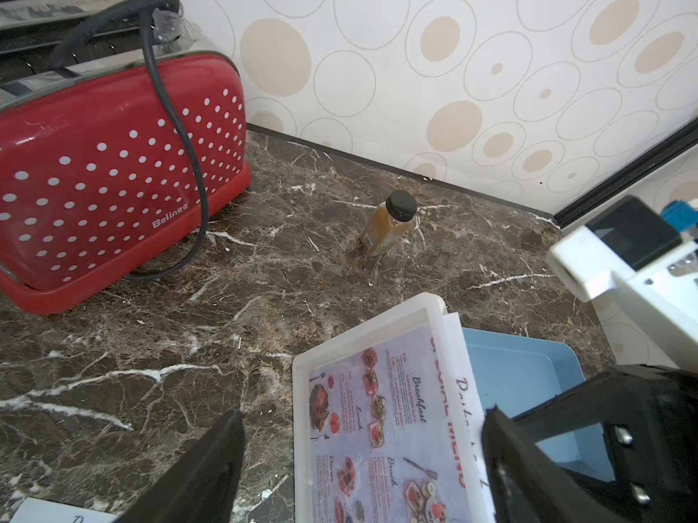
Seen from the camera, pixel column 292, row 408 lies at a depth of 33.8 centimetres.
Seen from the camera, pixel column 156, row 226 lies at a depth of 32.9 centimetres.
Seen from the camera, pixel column 510, row 305 lies at a depth of 53.3 centimetres.
Seen from the camera, pixel column 628, row 114 lies at a depth of 53.5 centimetres.
Seen from the camera, pixel column 503, row 89 lies at a depth of 49.8 centimetres.
Seen from the camera, pixel column 440, row 222 lies at a depth of 56.7 centimetres.
Measured from the camera, pixel column 638, row 443 is 12.2 centimetres away.
Measured point to point, pixel column 503, row 89 and pixel column 440, row 222 are 23.8 centimetres apart.
